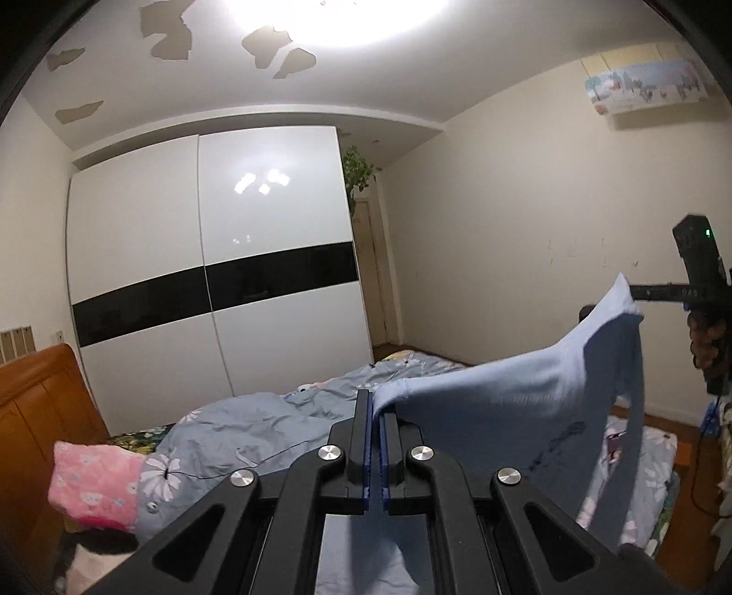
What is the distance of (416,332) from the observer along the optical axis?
3461 millimetres

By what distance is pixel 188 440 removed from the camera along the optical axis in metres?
0.666

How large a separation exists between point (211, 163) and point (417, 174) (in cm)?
216.4

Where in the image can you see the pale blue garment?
(517, 403)

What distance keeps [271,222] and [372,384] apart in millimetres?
1208

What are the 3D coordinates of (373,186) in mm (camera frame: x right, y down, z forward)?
(46, -1812, 3499)

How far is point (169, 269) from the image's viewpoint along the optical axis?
4.481 feet

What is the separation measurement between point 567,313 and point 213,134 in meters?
2.805

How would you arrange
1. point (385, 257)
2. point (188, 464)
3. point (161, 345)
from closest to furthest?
point (188, 464) → point (161, 345) → point (385, 257)

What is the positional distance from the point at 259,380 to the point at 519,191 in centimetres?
236.6

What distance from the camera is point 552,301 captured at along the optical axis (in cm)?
178.7

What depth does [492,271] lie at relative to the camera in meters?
2.258

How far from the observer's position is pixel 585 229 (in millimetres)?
1416

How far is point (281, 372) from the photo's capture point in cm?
178.0

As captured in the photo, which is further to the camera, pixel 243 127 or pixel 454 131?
pixel 454 131

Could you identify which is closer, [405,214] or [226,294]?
[226,294]

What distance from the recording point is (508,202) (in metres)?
1.931

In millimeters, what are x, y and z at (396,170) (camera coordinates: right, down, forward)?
(327, -1830, 3071)
